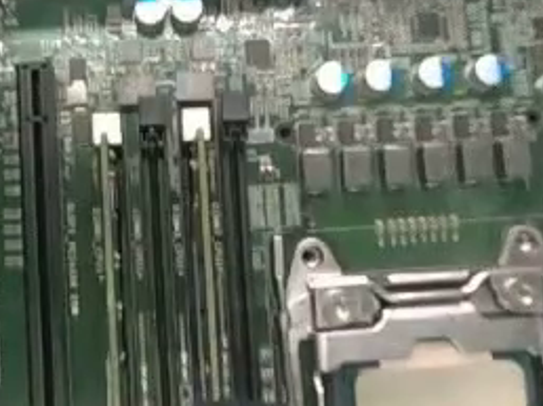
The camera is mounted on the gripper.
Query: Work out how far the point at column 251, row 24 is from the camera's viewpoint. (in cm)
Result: Roughly 21.7 cm.
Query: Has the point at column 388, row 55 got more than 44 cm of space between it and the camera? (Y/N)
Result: N
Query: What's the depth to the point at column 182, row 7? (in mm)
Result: Its depth is about 206 mm.
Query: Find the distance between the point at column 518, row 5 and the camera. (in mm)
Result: It's 226 mm away.
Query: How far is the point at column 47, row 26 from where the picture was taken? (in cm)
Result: Looks like 21.0 cm.
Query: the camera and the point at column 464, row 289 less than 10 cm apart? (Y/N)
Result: N
